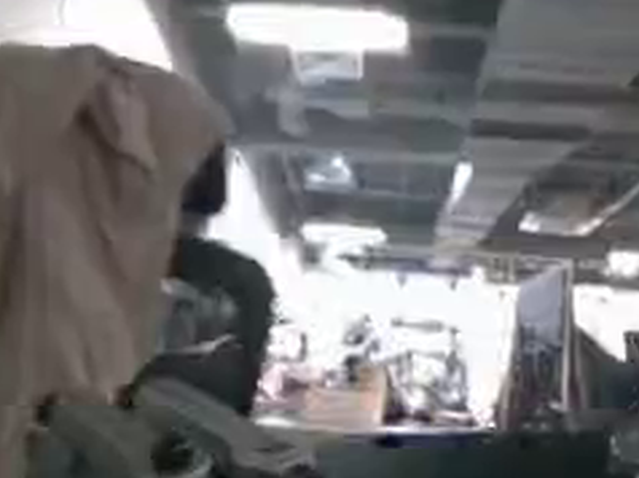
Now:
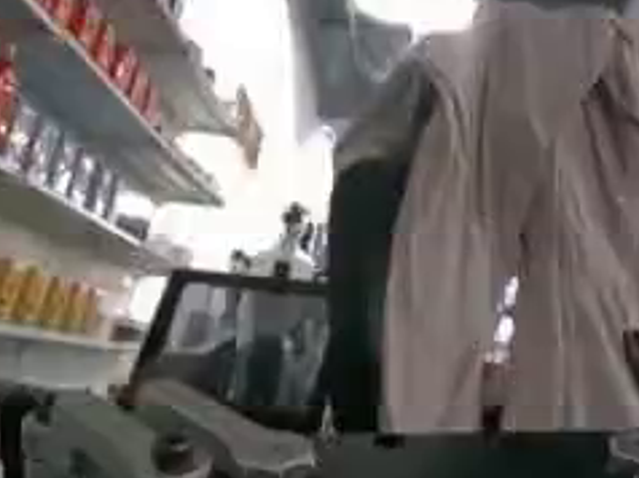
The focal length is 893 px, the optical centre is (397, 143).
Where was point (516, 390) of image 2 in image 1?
hidden
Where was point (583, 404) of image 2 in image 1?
out of view
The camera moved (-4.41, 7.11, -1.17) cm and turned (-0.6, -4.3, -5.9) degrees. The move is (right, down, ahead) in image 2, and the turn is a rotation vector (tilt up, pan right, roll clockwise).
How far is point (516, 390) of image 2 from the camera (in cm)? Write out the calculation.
Same point in image 1: hidden, so can't triangulate
Depth by eye ≈ 81.6 cm
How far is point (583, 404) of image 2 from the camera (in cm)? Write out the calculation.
Same point in image 1: out of view, so can't triangulate
Depth by eye ≈ 80.7 cm
